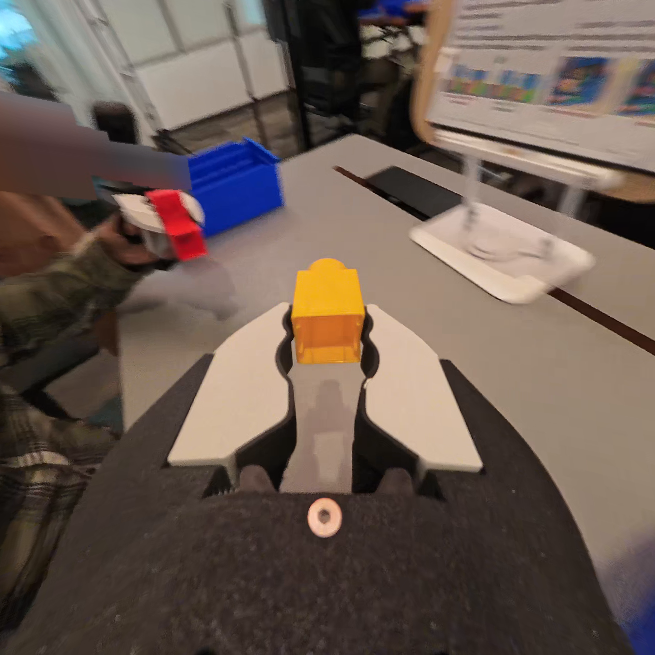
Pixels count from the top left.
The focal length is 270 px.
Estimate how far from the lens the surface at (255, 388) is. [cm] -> ~8.0 cm
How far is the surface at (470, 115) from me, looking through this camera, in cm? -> ~34.5 cm
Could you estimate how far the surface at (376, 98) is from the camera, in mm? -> ~3420 mm
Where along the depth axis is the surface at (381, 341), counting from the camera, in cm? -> ~10.1 cm
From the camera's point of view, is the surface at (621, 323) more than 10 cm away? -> yes
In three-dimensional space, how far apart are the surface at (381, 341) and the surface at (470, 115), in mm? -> ~399 mm
